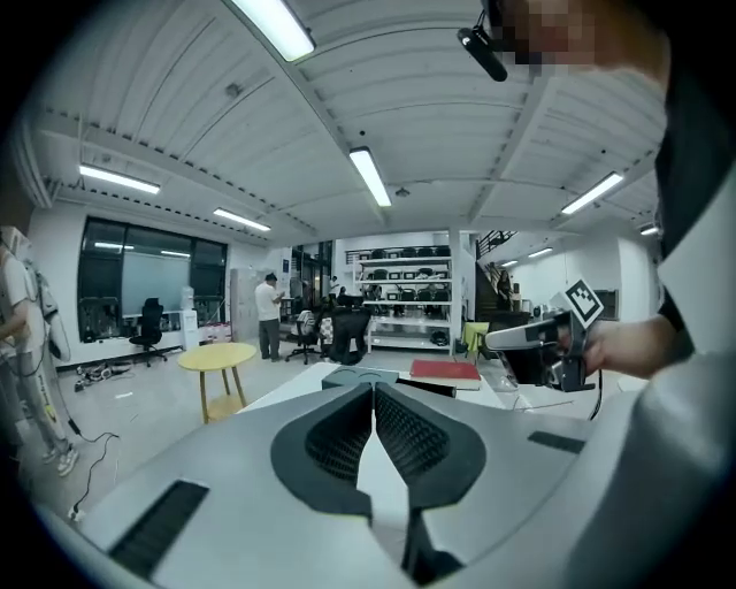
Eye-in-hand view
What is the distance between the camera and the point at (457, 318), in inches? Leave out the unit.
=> 127.0
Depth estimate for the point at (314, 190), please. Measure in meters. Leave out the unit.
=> 2.555
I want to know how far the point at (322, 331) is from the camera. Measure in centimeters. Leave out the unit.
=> 262.1
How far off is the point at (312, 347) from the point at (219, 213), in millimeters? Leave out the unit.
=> 2989
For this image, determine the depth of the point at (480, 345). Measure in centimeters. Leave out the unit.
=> 209.3
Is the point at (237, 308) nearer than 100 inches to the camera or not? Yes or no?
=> No.
